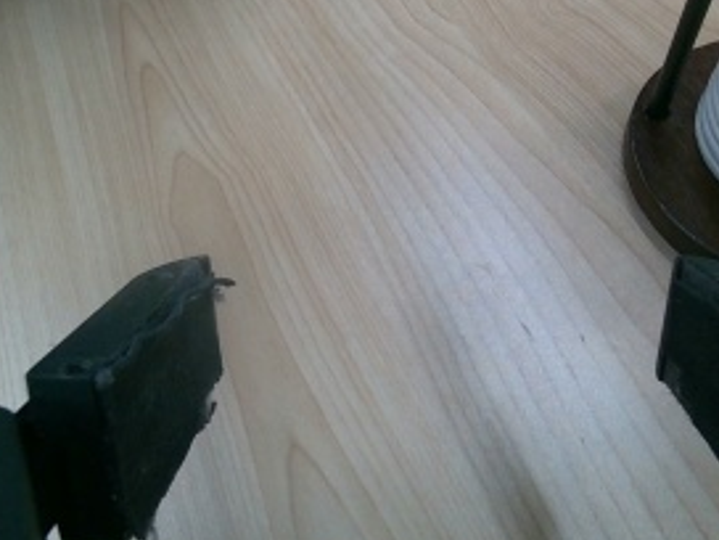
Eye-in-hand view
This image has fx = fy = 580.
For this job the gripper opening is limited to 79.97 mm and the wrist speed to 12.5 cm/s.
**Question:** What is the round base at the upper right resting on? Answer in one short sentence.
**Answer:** It is resting on a light wood-grain surface.

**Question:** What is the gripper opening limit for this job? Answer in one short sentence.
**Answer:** The gripper opening limit is 79.97 mm.

**Question:** How far is point (x=712, y=93) away from the dark round holder at (x=678, y=165), in cm? Answer in a sentence.
**Answer:** Between point (x=712, y=93) and the dark round holder at (x=678, y=165), the distance is 2.4 cm.

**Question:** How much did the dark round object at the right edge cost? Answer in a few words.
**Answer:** Can't tell from the photo.

**Question:** From this vantage point, how far off is point (x=247, y=408), in cm? Answer in a sentence.
**Answer:** Point (x=247, y=408) sits 18.3 cm from the camera.

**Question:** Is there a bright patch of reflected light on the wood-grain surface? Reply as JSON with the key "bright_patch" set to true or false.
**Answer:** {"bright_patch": true}

